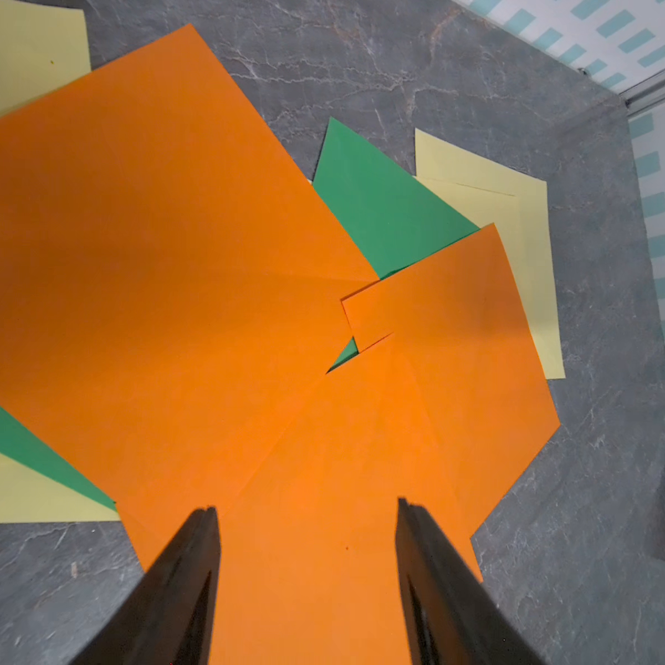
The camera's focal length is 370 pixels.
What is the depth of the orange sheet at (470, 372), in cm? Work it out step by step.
Physical size ≈ 19.2 cm
Opposite edges: (415, 264), (521, 472)
Size in pixels = √((521 - 415)² + (472 - 264)²) = 233 px
Distance from the camera = focal length · physical size / size in pixels = 370 · 19.2 / 233 = 30.5 cm
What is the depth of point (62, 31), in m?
0.176
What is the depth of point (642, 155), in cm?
57.5
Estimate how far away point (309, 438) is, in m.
0.218
